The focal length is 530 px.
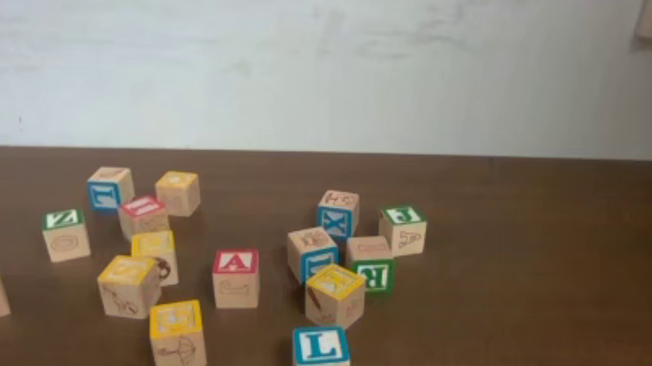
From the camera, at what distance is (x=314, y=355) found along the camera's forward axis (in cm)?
29.1

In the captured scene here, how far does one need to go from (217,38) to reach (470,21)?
27.5 centimetres

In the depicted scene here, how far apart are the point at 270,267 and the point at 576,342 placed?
0.228 m

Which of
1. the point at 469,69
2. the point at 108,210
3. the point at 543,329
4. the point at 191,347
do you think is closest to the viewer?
the point at 191,347

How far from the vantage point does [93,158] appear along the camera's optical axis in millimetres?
608

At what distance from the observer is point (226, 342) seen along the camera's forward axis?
34.3cm

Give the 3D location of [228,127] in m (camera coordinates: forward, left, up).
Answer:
(0.630, 0.116, 0.065)

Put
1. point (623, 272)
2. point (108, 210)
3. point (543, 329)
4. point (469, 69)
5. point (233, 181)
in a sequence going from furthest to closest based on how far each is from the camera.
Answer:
point (469, 69), point (233, 181), point (108, 210), point (623, 272), point (543, 329)

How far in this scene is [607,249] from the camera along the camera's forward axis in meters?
0.458

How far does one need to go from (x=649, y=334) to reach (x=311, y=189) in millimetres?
321

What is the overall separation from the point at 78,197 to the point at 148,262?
0.202m

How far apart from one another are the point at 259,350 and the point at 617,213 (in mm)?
382

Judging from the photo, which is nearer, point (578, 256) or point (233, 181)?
point (578, 256)

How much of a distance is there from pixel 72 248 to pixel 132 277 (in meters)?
0.104

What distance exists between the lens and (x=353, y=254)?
386mm

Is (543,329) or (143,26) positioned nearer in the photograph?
(543,329)

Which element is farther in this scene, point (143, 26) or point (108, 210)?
point (143, 26)

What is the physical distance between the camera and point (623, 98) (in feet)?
2.015

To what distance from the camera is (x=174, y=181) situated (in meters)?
0.489

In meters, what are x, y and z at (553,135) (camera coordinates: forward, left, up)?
(0.633, -0.270, 0.055)

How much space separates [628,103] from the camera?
0.616m

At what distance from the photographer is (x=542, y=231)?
18.94 inches

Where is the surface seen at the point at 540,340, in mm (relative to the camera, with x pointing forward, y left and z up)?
(351, -144, -106)
